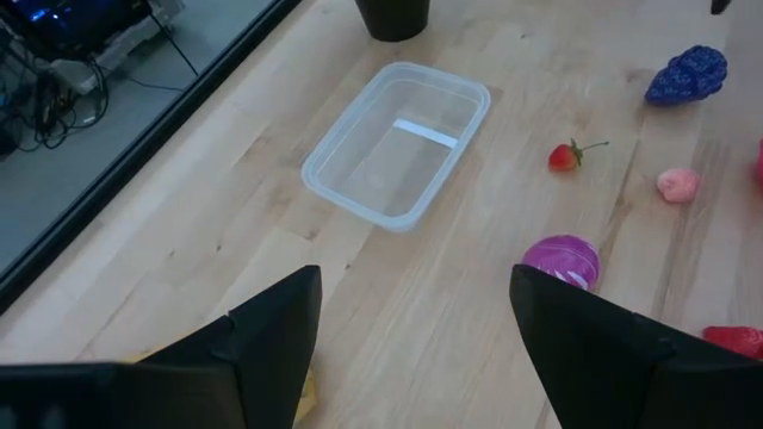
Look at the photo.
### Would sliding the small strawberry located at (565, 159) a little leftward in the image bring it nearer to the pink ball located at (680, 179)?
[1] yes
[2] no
[2]

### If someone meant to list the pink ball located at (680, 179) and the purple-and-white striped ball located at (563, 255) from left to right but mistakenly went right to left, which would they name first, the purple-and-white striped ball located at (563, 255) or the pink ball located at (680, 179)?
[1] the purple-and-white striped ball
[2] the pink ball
[2]

